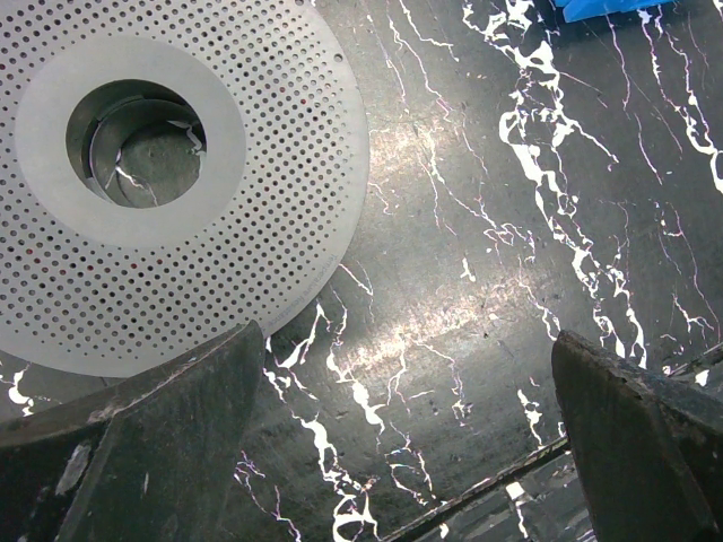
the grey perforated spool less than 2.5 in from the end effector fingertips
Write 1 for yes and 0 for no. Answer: 0
